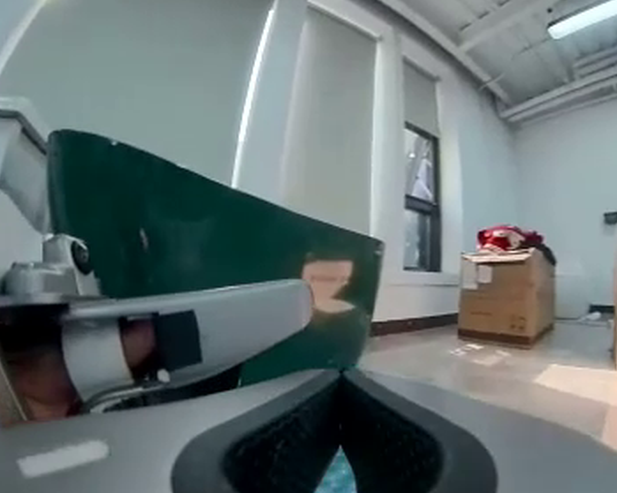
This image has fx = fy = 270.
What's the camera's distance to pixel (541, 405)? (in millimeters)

535 mm.

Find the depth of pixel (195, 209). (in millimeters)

574 mm.

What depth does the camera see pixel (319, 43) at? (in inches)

70.2 in.

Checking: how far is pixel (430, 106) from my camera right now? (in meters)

2.346 m.

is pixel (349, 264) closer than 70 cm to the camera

No.

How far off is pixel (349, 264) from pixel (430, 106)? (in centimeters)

234.8 cm.

